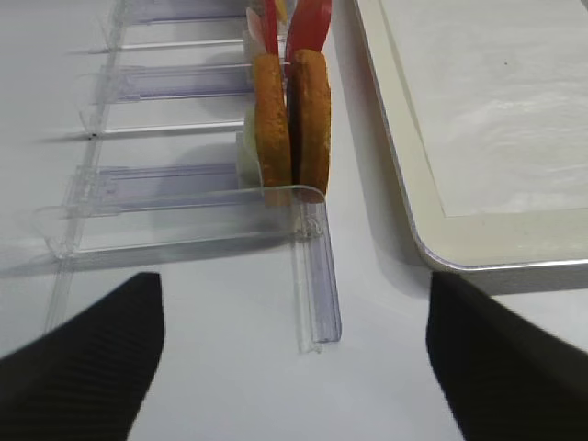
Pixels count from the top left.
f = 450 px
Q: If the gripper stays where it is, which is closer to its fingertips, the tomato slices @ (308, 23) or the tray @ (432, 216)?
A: The tray
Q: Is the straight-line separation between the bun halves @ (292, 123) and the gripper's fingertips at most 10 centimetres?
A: No
